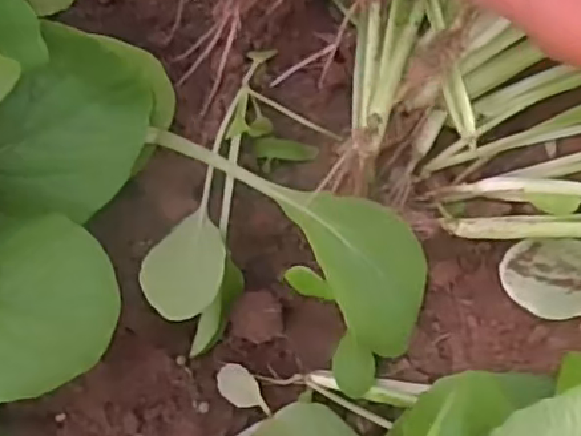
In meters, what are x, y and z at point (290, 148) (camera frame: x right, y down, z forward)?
(0.000, -0.040, 0.425)

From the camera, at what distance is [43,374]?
0.31 m

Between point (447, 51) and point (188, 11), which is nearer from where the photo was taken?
point (447, 51)

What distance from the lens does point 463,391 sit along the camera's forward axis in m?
0.31

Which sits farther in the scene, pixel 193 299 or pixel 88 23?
pixel 88 23

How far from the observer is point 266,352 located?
16.96 inches

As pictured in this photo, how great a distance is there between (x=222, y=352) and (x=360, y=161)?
141mm

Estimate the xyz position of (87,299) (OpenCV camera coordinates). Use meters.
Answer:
(-0.093, 0.037, 0.338)

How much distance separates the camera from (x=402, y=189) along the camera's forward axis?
1.348ft

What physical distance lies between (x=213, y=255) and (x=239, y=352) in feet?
0.25

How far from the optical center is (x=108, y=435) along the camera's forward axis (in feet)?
1.35

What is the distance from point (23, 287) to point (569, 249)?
270mm

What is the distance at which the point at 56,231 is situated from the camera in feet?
1.14

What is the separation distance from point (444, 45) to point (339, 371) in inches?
6.85

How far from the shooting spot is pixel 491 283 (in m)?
0.40

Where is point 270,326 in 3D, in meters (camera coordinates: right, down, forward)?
(-0.011, 0.061, 0.419)

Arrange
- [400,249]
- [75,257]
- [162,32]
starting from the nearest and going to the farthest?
[75,257] < [400,249] < [162,32]

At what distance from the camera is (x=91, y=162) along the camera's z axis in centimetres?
37.5

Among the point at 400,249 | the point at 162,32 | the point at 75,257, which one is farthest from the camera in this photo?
the point at 162,32

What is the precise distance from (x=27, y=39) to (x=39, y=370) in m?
0.15

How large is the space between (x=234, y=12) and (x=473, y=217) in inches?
6.44

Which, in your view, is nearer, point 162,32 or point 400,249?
point 400,249

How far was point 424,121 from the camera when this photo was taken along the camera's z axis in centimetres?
40.0
